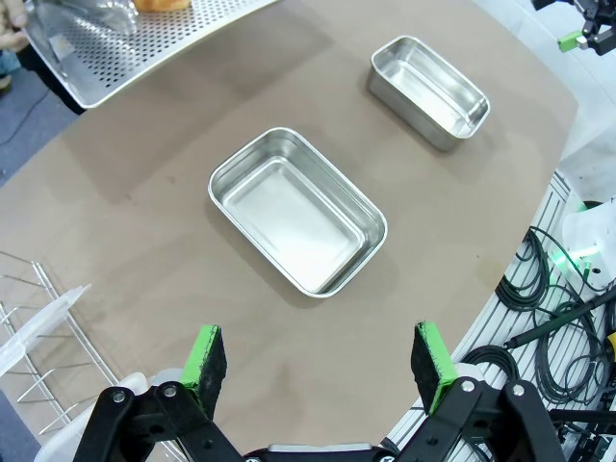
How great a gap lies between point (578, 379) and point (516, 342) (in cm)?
28.0

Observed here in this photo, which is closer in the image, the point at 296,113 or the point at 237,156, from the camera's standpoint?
the point at 237,156

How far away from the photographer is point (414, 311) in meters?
0.412

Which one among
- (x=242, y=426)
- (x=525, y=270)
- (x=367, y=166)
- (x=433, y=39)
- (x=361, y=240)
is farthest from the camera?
(x=525, y=270)

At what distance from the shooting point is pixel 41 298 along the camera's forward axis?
0.336 metres

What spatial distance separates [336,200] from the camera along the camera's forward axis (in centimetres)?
42.3

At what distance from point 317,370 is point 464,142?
40.4 centimetres

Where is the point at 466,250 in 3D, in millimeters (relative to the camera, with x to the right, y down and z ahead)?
(219, 23, 449)

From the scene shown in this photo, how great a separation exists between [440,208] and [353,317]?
19.6cm

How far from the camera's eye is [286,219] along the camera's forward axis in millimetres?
417

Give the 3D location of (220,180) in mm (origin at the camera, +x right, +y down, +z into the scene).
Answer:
(-100, -62, 391)

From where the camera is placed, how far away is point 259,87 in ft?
1.529

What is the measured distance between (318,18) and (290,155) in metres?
0.302

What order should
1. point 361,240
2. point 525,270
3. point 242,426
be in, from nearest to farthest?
point 242,426 < point 361,240 < point 525,270

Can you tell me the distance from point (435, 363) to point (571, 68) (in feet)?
5.824

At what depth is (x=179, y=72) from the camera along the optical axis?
0.453 meters

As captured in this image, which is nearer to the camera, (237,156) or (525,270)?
(237,156)

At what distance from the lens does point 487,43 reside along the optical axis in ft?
2.003

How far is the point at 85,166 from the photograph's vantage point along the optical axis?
391mm

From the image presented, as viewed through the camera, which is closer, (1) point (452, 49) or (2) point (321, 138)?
(2) point (321, 138)

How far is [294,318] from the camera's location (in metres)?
0.385

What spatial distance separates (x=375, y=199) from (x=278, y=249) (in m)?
0.144

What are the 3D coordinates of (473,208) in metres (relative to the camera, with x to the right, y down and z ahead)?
(0.242, -0.037, 0.471)
